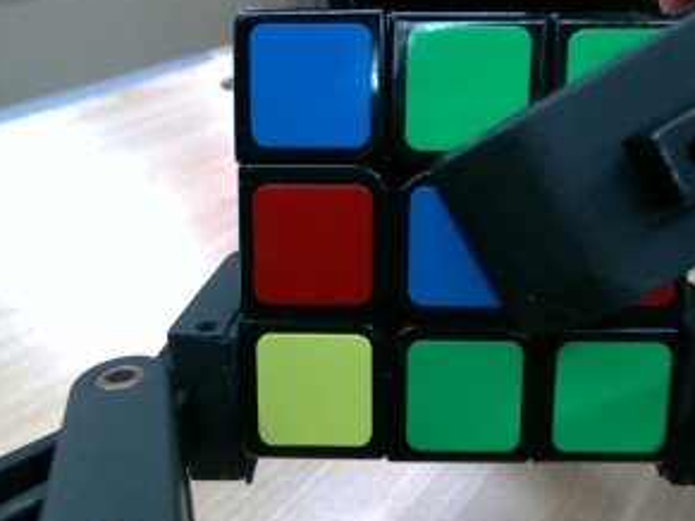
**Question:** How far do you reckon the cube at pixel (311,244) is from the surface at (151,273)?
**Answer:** 21.2cm.

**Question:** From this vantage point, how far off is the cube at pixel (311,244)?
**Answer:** 7.4cm.

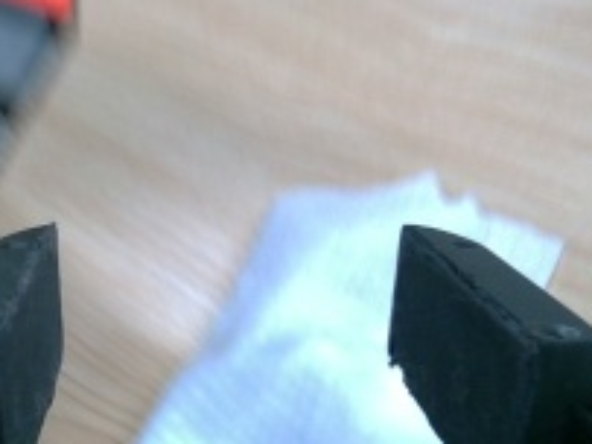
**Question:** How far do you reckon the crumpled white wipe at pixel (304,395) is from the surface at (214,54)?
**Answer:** 13.9cm.

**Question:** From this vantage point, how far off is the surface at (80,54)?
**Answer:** 24.8cm.

